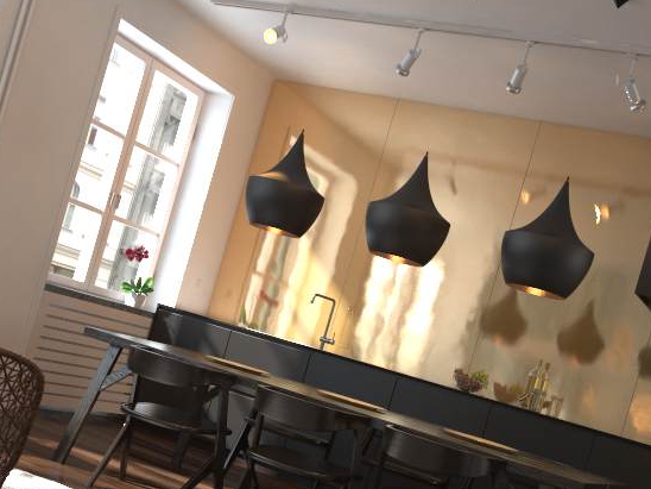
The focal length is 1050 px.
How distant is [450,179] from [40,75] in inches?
115

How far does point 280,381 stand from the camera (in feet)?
17.3

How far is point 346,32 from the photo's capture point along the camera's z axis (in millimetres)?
6599

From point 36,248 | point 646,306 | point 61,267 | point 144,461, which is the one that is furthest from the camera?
point 61,267

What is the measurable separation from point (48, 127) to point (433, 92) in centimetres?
266

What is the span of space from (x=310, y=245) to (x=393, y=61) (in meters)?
1.58

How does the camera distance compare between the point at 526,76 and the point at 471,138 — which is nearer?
the point at 526,76

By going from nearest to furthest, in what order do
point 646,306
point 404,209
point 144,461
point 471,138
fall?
point 404,209 < point 144,461 < point 646,306 < point 471,138

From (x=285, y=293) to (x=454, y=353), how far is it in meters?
1.39

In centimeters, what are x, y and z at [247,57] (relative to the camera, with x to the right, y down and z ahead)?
(-57, -135, 784)

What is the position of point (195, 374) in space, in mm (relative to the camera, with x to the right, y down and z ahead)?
(-568, 564, 4535)

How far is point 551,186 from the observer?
7.18 metres

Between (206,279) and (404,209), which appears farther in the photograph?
(206,279)

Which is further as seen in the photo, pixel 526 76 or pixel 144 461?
pixel 526 76

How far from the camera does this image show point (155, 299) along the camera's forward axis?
773 cm

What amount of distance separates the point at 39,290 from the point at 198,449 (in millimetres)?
1607

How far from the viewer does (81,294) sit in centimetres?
670

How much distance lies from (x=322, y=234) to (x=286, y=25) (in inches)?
65.4

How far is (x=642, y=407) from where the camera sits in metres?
6.62

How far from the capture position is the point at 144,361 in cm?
459

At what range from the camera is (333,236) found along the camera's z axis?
25.5 feet

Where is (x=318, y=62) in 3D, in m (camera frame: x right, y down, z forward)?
(-0.05, -1.24, 7.44)

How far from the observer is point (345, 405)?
185 inches
